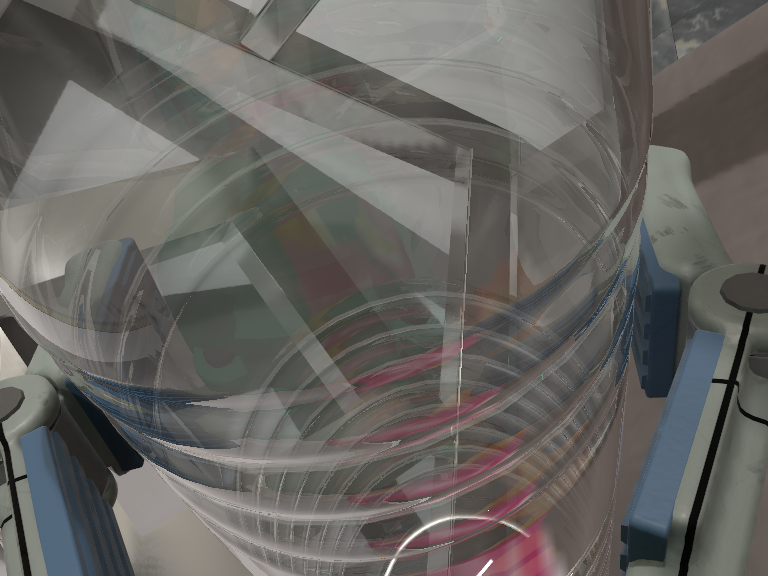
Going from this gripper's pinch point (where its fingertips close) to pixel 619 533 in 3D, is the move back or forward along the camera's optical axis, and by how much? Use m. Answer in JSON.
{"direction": "forward", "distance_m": 0.176}

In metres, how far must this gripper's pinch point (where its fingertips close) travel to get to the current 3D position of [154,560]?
0.227

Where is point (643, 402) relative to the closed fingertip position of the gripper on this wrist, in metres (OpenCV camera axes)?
(0.128, 0.060, 0.193)

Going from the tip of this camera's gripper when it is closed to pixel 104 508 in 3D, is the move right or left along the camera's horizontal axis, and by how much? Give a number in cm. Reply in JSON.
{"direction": "left", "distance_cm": 3.8}

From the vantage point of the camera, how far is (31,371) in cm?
10.1

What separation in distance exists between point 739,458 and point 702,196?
303 millimetres

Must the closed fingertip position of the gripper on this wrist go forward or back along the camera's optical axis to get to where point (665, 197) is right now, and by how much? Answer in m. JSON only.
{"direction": "back", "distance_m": 0.023}

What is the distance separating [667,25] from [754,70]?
2.651 ft

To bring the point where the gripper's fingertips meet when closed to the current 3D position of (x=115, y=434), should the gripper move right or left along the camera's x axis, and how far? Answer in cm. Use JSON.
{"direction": "left", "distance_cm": 4.0}

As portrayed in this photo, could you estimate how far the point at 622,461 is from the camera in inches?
12.47

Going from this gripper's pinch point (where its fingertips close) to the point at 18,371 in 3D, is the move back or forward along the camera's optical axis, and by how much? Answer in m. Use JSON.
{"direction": "forward", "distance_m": 0.174}

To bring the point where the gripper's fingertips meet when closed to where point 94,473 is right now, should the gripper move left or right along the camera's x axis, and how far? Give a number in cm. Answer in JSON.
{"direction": "left", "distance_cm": 4.3}

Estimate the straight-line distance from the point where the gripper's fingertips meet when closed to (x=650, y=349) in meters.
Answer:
0.053

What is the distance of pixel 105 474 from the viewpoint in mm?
105

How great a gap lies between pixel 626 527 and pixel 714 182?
31.9 centimetres

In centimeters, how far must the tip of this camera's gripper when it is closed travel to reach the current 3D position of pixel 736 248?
25.2

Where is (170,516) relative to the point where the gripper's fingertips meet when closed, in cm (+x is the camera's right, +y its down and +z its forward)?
(-12.2, 13.7, 25.6)

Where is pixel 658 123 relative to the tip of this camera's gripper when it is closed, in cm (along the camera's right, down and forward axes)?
(16.3, -9.2, 26.1)

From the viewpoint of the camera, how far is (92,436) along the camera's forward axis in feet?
0.341

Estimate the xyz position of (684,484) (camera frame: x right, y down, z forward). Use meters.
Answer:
(0.029, 0.019, 0.064)
